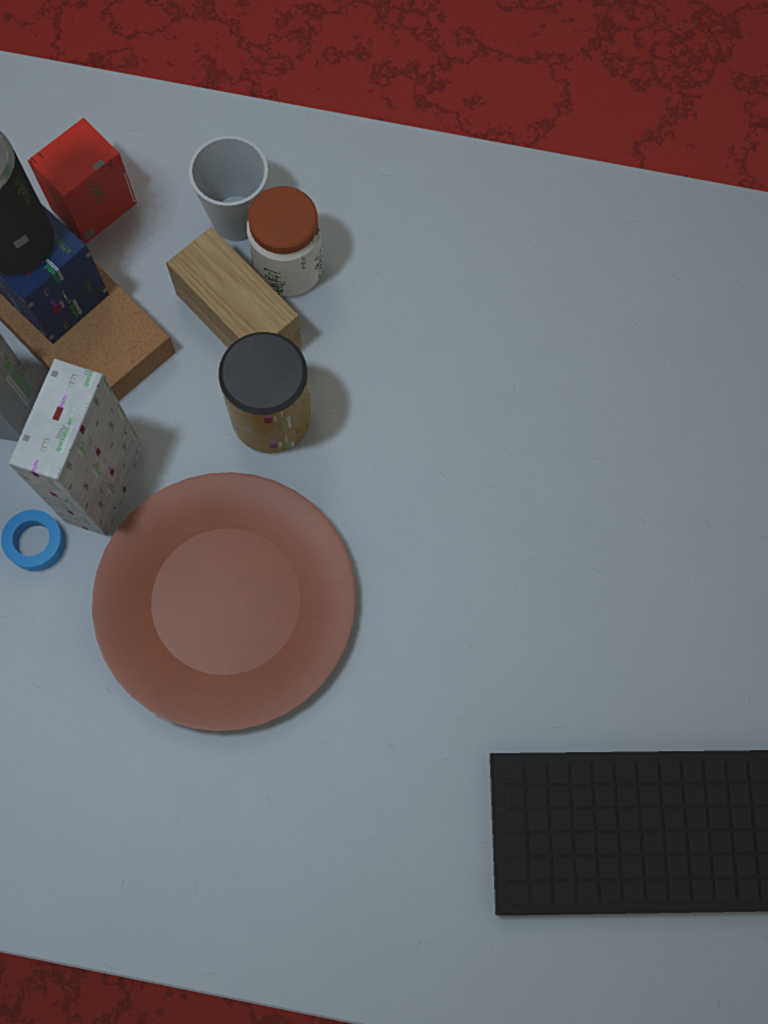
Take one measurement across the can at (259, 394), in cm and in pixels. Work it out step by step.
Real span ~ 7.0 cm
Edges: (226, 404), (308, 380)
Span in pixels = sqrt((308 - 226)**2 + (404 - 380)**2) = 85 px
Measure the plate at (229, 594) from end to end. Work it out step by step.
Real span ~ 22.6 cm
Edges: (130, 695), (316, 508)
Span in pixels = sqrt((316 - 130)**2 + (695 - 508)**2) = 264 px
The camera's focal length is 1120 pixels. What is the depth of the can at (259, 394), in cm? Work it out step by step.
Depth = focal length * real span / span in pixels = 1120 * 7.0 / 85 = 92.2 cm
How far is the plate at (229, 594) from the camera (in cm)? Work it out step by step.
Depth = focal length * real span / span in pixels = 1120 * 22.6 / 264 = 95.9 cm
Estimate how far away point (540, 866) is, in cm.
91.7
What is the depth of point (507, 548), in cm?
100.4
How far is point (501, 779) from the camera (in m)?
0.94
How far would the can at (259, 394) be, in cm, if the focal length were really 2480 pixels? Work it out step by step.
Depth = focal length * real span / span in pixels = 2480 * 7.0 / 85 = 204.2 cm
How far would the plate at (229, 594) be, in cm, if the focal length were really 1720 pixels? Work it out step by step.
Depth = focal length * real span / span in pixels = 1720 * 22.6 / 264 = 147.2 cm
